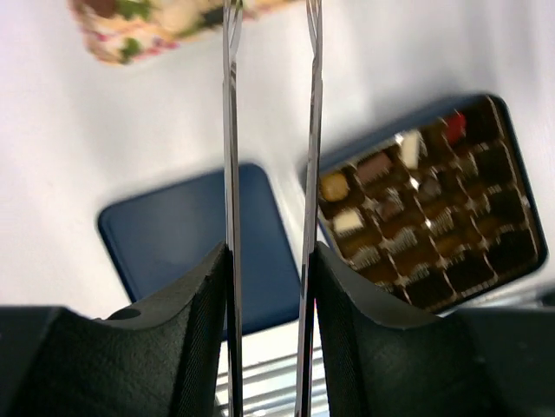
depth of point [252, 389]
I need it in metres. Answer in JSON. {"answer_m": 0.417}
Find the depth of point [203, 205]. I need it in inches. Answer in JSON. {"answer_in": 13.9}
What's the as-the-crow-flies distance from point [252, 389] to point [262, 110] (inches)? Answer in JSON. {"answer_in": 12.9}
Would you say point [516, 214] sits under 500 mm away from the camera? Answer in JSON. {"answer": true}
